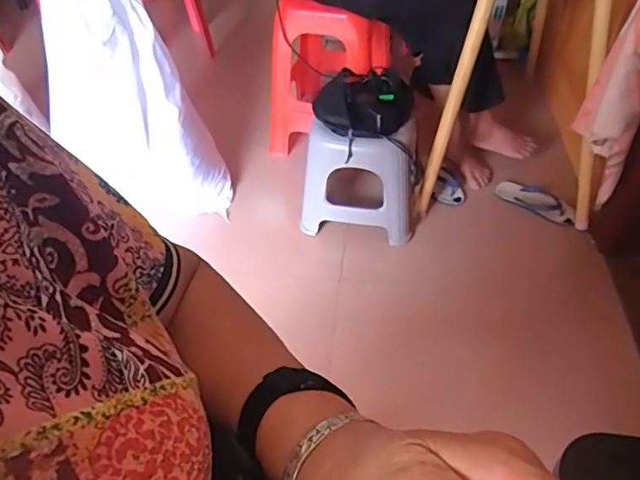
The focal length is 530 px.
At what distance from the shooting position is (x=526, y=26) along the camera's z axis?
2.263 m

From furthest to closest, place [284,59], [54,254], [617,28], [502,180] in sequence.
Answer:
[502,180] → [284,59] → [617,28] → [54,254]

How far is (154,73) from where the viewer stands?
1.329 m

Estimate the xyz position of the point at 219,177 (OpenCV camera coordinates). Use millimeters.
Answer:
(-292, -183, 1552)

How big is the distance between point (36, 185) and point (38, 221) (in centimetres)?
1.6

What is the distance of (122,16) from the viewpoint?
1.268m

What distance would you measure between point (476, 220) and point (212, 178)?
2.607 feet

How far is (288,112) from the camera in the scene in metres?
1.650

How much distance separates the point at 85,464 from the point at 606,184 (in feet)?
4.455

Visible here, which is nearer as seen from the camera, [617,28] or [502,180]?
[617,28]

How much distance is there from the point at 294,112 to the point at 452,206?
1.843 feet

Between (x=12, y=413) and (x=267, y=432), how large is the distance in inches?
4.23

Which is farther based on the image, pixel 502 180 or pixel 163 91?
pixel 502 180

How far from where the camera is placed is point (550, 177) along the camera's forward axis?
1.619 m

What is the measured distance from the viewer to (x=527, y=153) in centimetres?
163.5

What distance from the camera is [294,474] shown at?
0.737 feet

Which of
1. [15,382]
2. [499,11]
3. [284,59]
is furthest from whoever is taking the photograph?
[499,11]

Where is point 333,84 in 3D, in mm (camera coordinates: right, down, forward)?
(34, -387, 1313)

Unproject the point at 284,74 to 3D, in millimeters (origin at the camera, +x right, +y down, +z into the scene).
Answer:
(-104, -496, 1587)

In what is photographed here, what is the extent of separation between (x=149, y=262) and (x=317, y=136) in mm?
1032

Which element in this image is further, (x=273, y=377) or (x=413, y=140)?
(x=413, y=140)

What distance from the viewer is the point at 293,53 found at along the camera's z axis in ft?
5.013

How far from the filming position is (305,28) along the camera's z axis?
4.805 feet
